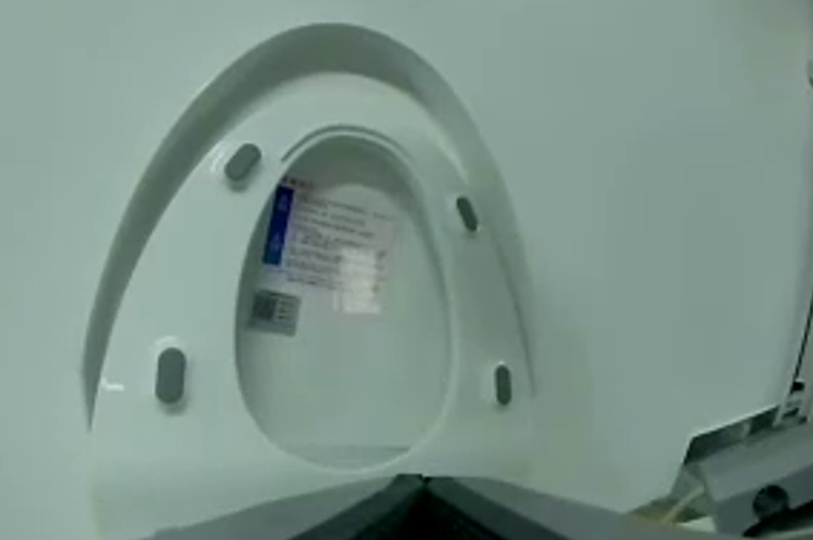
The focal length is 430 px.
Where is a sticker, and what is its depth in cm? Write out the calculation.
Position in the image: (328, 245)
Edge pixels: (321, 287), (339, 197)
Apparent size = √((339 - 321)² + (287 - 197)²) = 92 px
Real size ≈ 9.4 cm
Distance from the camera = focal length · real size / apparent size = 430 · 9.4 / 92 = 43.9 cm
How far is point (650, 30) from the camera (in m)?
0.736
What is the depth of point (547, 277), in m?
0.700
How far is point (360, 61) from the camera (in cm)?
44.6
